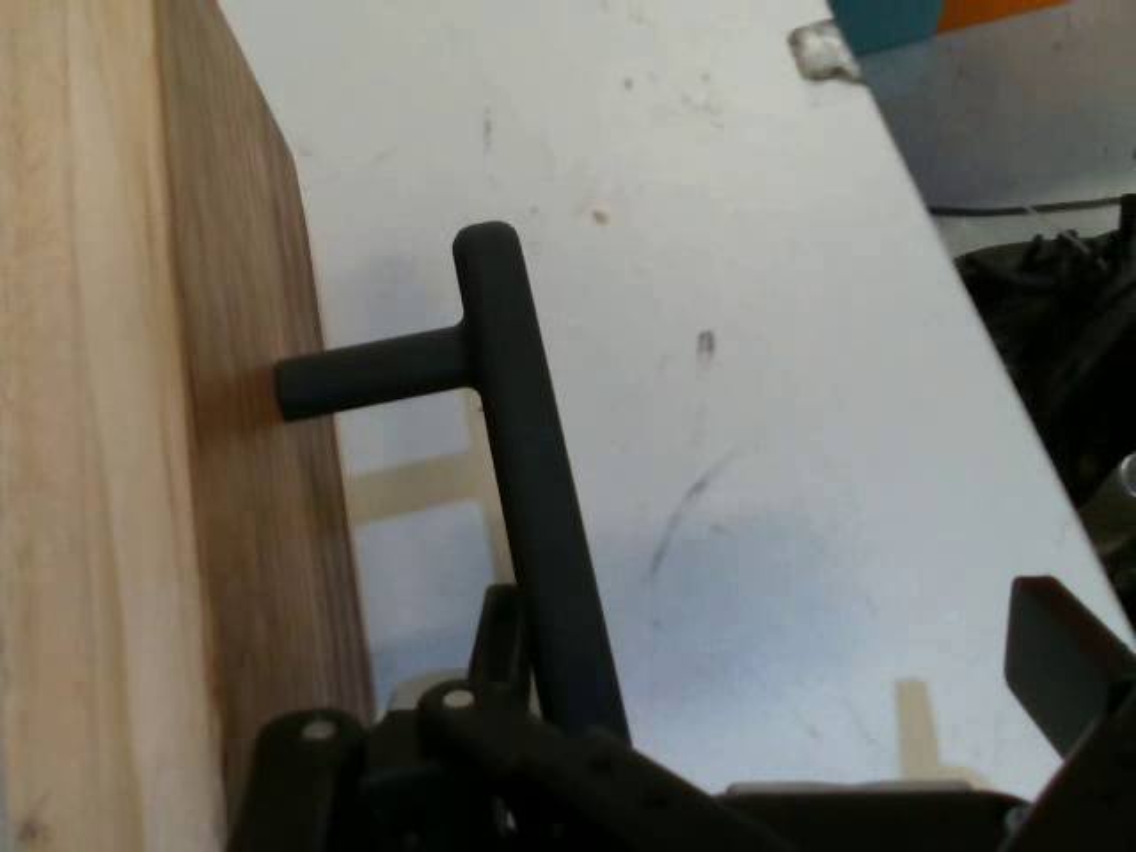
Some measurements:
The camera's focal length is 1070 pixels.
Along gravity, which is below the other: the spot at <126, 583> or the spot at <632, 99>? spot at <632, 99>
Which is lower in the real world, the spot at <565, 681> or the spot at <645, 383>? spot at <645, 383>
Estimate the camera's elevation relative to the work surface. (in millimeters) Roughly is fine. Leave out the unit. 259
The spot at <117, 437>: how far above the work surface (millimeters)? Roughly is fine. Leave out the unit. 134
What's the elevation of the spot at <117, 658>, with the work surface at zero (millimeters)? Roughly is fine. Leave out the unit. 133
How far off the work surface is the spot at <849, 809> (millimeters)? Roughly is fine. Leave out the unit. 142
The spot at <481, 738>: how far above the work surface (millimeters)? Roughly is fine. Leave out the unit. 137
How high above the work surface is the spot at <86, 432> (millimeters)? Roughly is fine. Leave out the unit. 135
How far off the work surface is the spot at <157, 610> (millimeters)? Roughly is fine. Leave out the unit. 132
